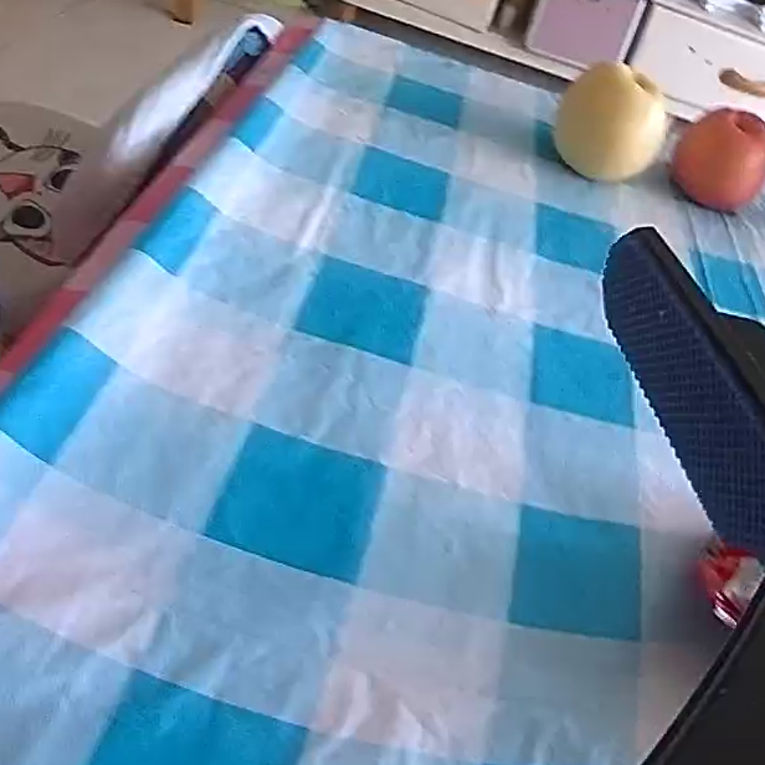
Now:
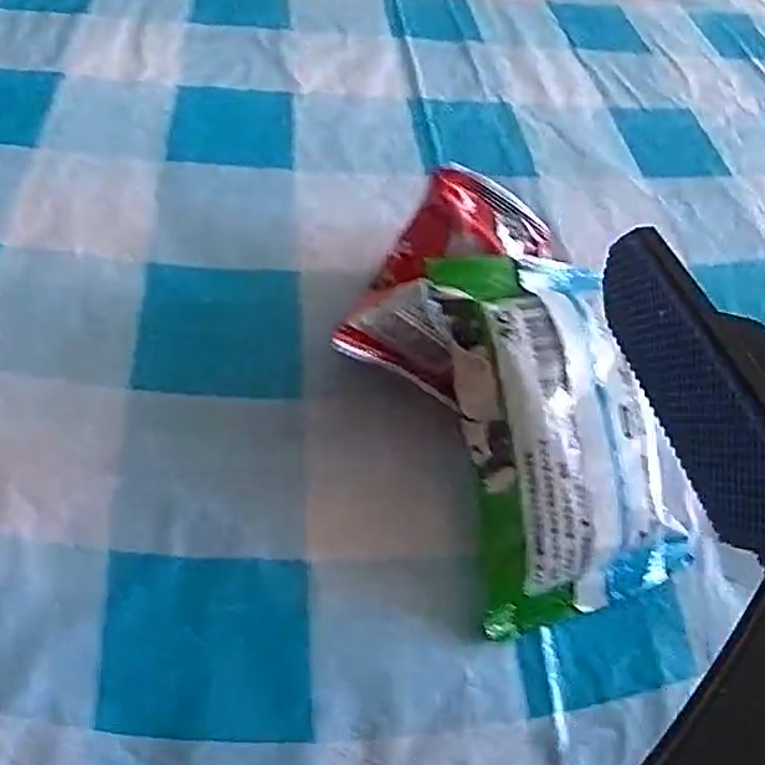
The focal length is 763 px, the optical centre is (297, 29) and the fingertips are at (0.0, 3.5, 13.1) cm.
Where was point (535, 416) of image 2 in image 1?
out of view
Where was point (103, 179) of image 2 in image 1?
[475, 412]
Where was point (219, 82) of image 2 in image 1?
[567, 325]
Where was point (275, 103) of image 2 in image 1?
[613, 357]
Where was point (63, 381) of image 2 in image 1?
[446, 609]
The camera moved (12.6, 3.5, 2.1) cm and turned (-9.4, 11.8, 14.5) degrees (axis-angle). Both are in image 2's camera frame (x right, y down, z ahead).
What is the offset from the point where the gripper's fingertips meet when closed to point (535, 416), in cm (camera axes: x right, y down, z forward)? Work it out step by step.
Same point in image 1: out of view, so can't triangulate
Depth ≈ 18.1 cm
Right of the camera ≈ 6.5 cm
Down from the camera ≈ 10.5 cm
From the fingertips = (right, down, depth) - fingertips = (6.5, 10.5, 18.1) - (0.0, 3.5, 13.1) = (6.5, 7.0, 5.0) cm
Between the fingers? no
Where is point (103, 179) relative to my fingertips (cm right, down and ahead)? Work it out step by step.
Same point in image 1: (475, 412)
Lens distortion: too large to triangulate
Depth ≈ 30.3 cm
Right of the camera ≈ -8.0 cm
Down from the camera ≈ 6.2 cm
From the fingertips = (right, down, depth) - fingertips = (-8.0, 6.2, 30.3) - (0.0, 3.5, 13.1) = (-8.0, 2.7, 17.2) cm
Between the fingers? no
